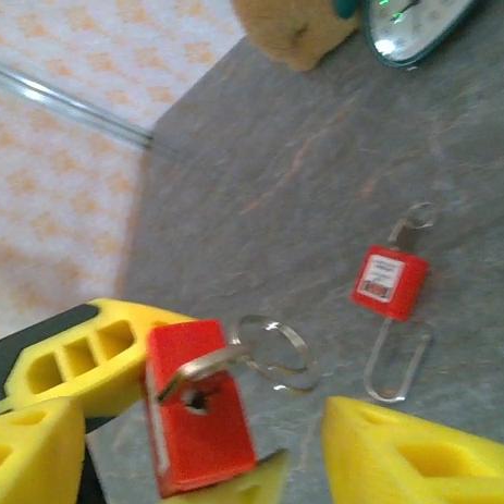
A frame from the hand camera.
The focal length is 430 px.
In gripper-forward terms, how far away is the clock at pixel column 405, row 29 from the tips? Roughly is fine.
Roughly 30 centimetres.

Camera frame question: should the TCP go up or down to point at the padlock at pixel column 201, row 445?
Needs to go down.

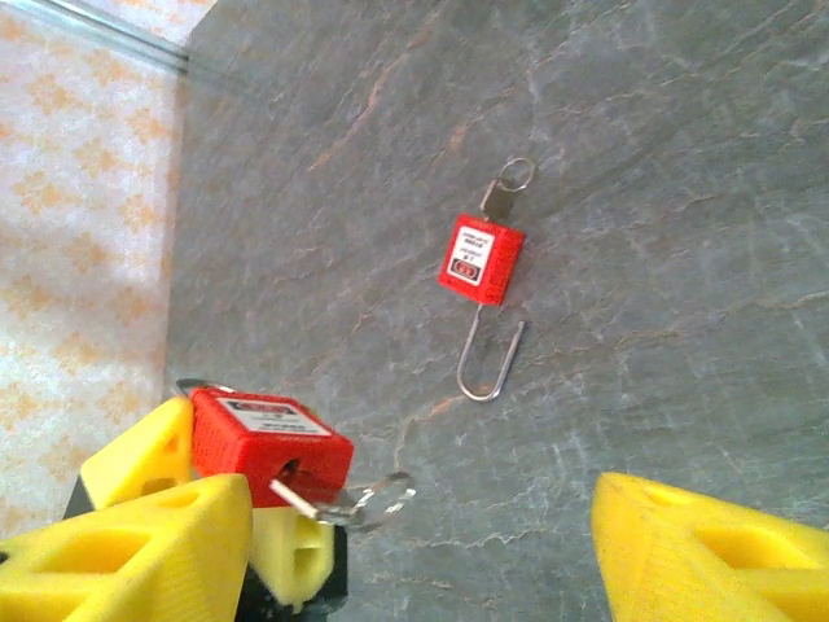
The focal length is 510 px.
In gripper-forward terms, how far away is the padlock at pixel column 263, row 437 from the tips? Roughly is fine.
Roughly 4 centimetres.

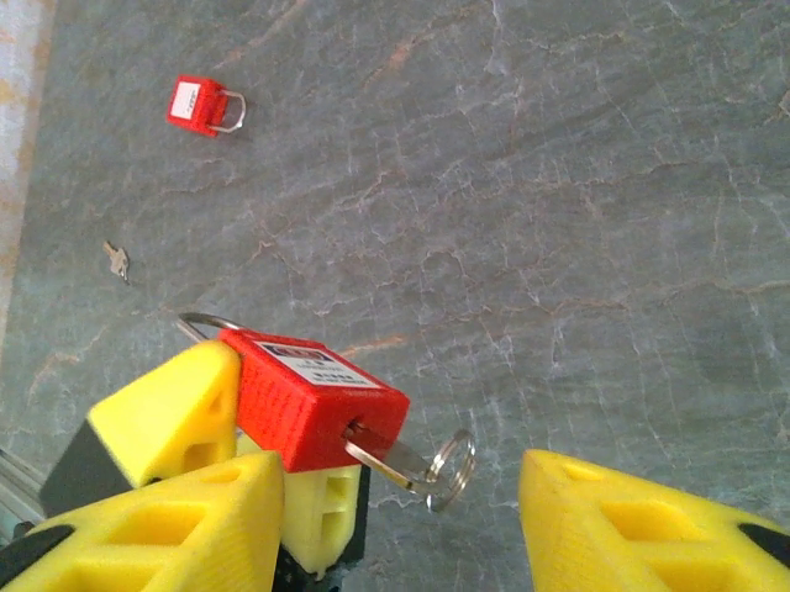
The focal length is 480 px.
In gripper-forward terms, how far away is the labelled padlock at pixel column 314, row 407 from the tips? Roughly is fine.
Roughly 2 centimetres.

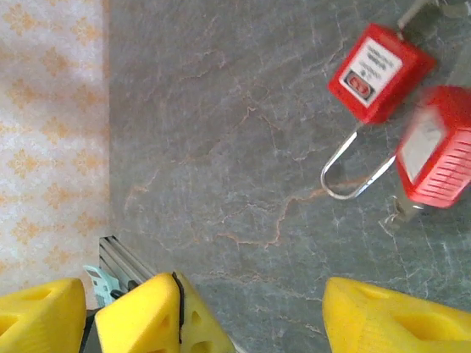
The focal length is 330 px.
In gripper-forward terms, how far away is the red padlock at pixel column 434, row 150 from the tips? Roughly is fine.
Roughly 7 centimetres.

